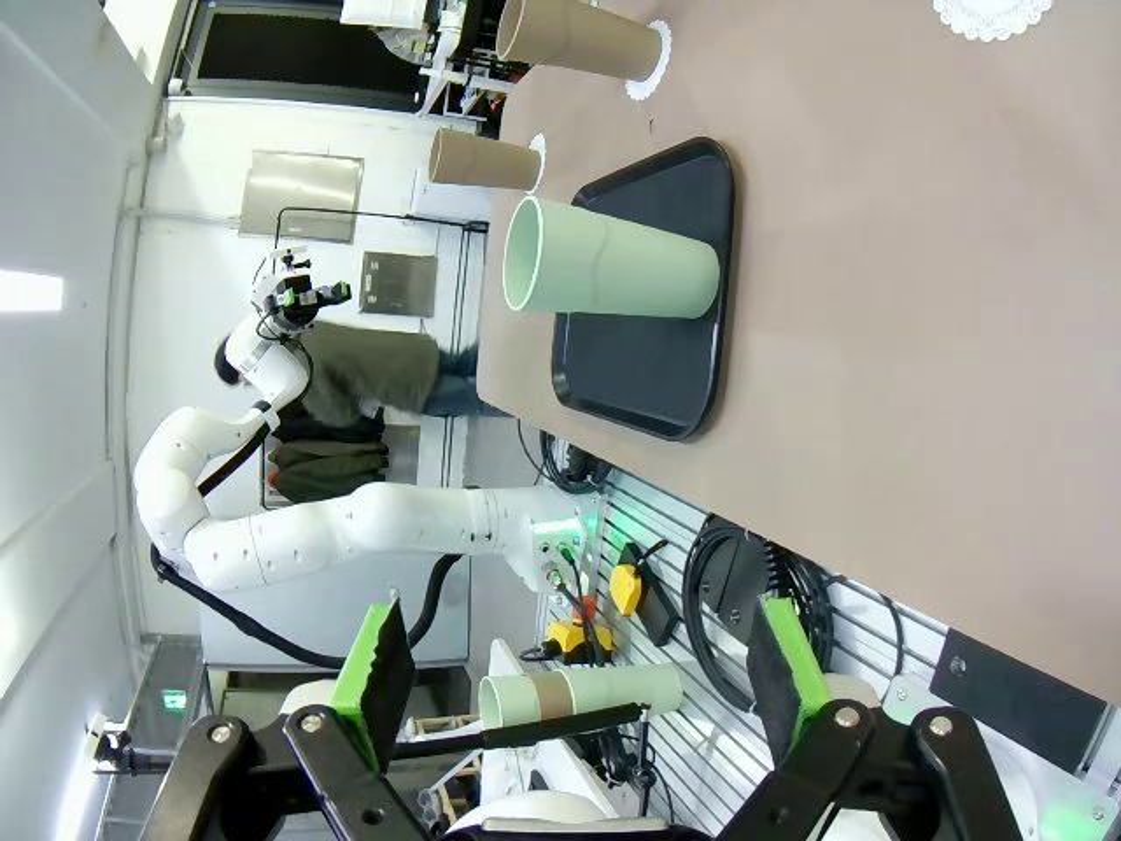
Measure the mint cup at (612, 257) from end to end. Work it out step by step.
Physical size ≈ 17.1 cm
Edge pixels: (505, 253), (717, 262)
Apparent size = √((717 - 505)² + (262 - 253)²) = 212 px
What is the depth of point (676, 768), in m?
0.775
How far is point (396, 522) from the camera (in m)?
0.913
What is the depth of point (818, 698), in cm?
9.8
